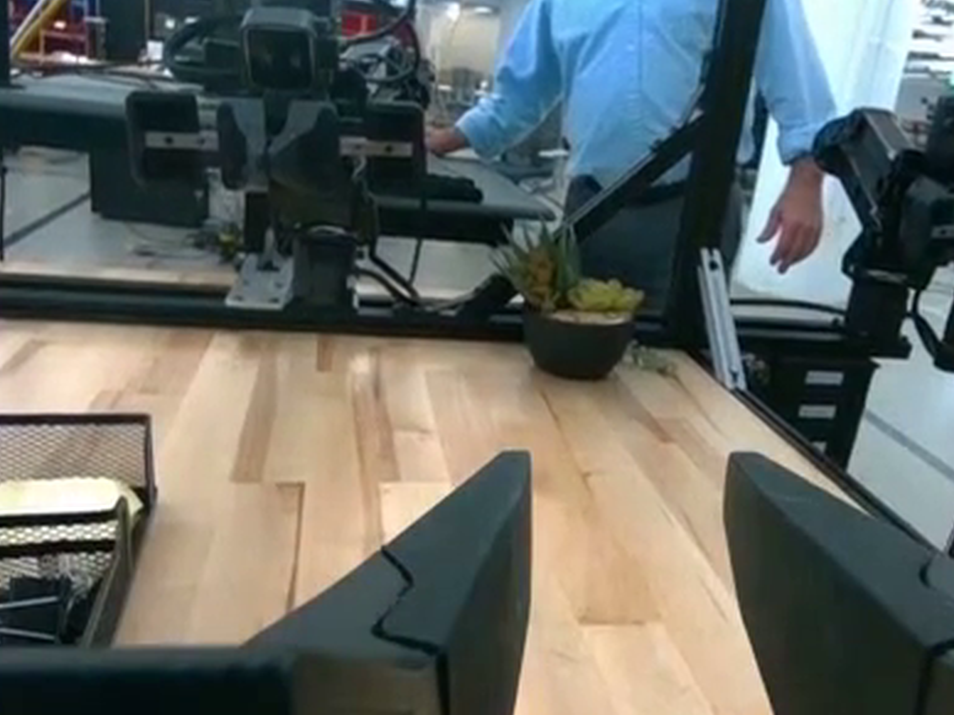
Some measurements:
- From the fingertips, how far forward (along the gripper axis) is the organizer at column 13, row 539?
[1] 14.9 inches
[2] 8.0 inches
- 2
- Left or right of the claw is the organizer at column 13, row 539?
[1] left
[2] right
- 1
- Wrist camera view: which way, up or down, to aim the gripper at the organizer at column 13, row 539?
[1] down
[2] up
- 1
